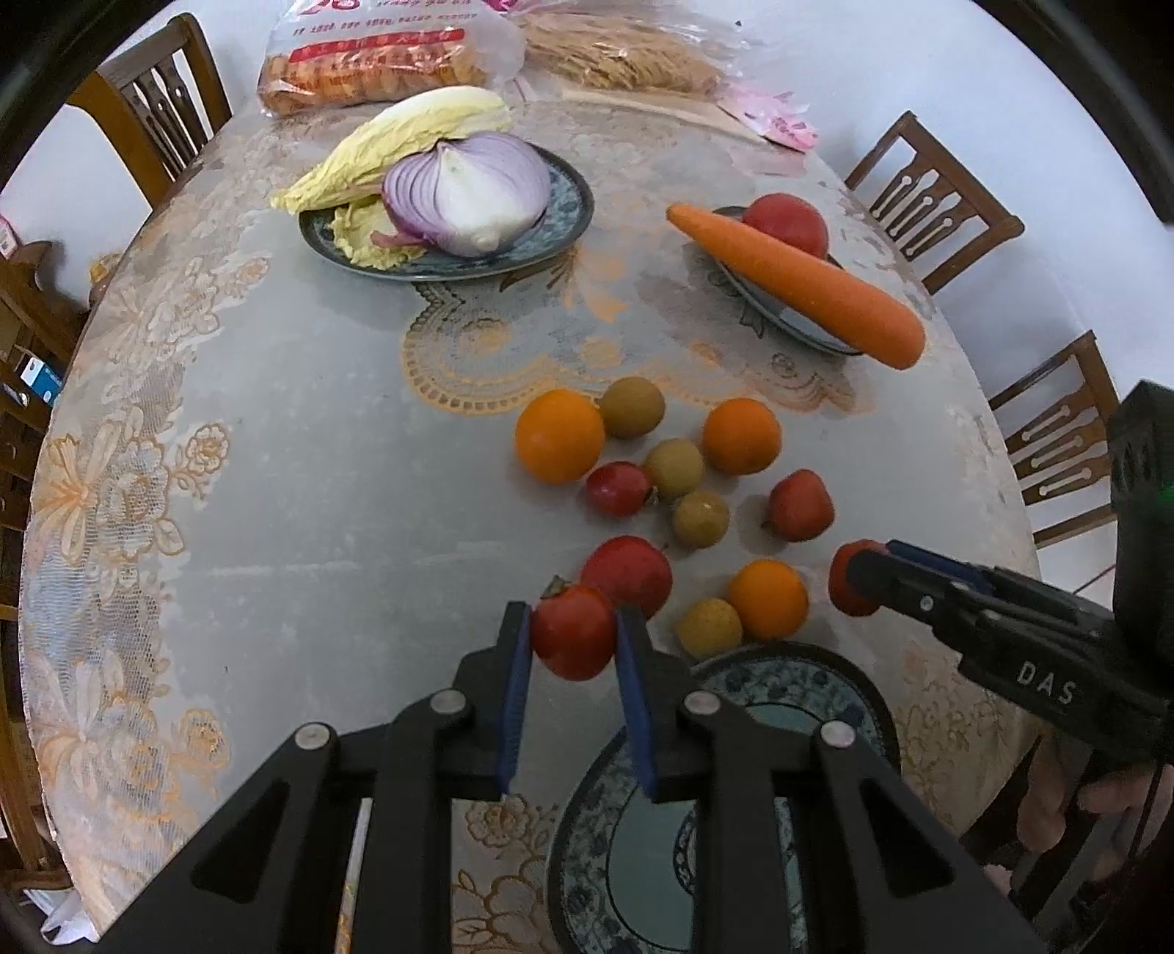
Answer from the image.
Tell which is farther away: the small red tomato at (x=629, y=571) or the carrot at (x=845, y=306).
The carrot is deeper.
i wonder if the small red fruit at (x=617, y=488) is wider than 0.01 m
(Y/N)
Y.
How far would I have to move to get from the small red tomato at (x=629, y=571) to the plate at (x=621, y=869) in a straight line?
They're about 0.118 m apart.
